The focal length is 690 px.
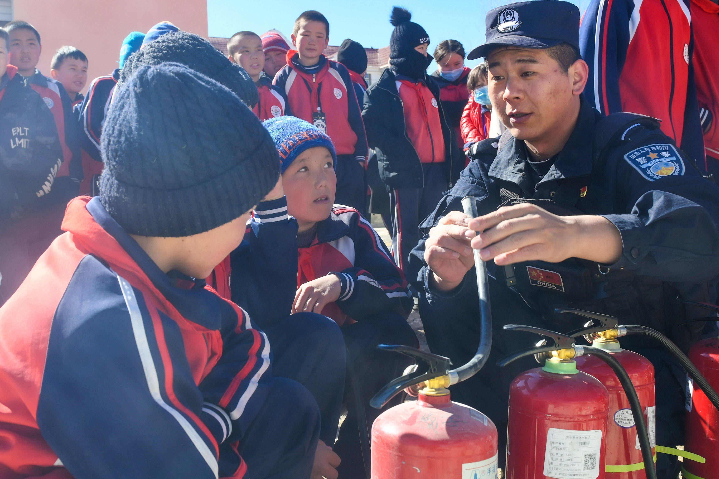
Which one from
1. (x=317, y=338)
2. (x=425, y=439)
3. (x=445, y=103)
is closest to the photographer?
(x=425, y=439)

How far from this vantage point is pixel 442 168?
19.9 feet

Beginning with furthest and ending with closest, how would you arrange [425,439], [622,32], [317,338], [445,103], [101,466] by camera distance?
1. [445,103]
2. [622,32]
3. [317,338]
4. [425,439]
5. [101,466]

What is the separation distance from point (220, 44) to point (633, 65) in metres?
21.4

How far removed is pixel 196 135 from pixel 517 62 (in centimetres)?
118

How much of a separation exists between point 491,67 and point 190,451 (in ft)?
4.93

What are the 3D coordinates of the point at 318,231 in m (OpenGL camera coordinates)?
(-0.15, 0.03, -2.61)

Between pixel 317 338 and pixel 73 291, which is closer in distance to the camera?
pixel 73 291

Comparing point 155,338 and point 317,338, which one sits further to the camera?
point 317,338

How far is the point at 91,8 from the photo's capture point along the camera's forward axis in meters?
11.8

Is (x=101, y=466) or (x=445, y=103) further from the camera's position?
(x=445, y=103)

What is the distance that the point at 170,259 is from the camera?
144cm

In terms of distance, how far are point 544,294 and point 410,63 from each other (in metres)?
4.12

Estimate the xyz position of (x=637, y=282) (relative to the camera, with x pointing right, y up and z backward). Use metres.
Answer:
(0.83, -0.13, -2.04)

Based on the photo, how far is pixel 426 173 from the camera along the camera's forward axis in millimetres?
5978

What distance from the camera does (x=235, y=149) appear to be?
136cm

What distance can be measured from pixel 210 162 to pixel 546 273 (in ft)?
3.86

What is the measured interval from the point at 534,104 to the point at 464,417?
42.3 inches

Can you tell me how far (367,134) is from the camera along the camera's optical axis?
586cm

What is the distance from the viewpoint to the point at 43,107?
4.42 m

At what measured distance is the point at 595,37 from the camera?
112 inches

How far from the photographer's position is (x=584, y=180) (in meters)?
2.07

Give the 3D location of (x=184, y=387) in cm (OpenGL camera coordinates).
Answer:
(-32, -27, -129)
